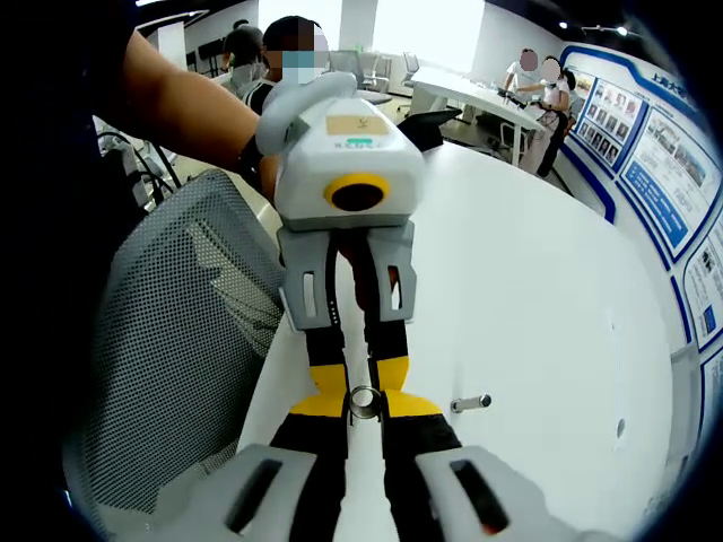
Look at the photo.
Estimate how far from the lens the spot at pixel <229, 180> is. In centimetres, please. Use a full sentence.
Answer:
The camera is separated from the spot at pixel <229, 180> by 18.5 centimetres.
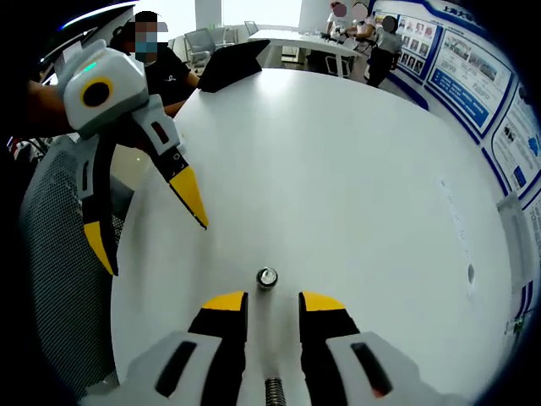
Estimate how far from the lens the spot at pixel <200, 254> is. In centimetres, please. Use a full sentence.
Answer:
The camera is separated from the spot at pixel <200, 254> by 17.4 centimetres.
